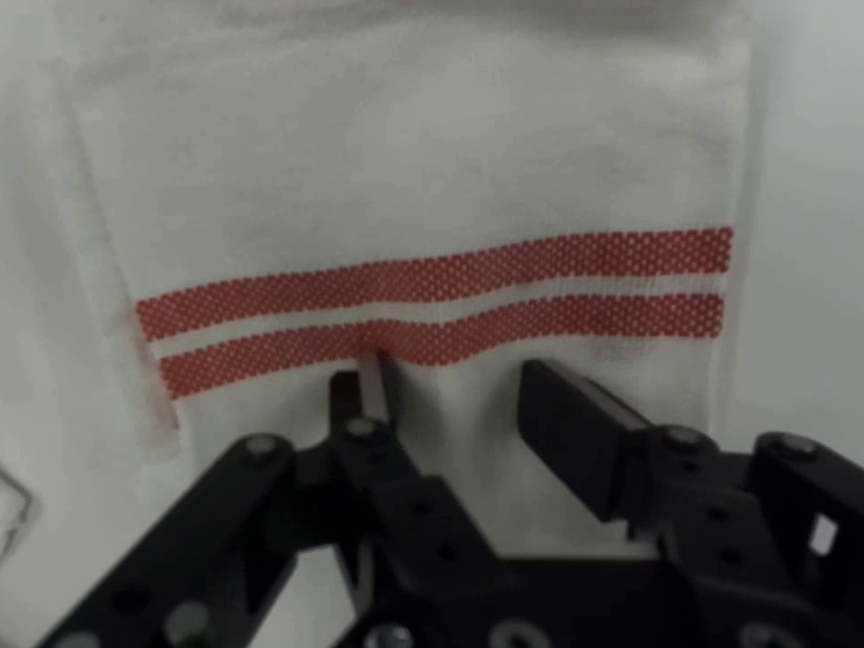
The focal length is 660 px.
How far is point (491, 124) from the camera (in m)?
0.16
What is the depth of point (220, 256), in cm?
17.1
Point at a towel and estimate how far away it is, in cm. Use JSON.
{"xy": [410, 181], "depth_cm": 16.2}
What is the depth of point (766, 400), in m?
0.17
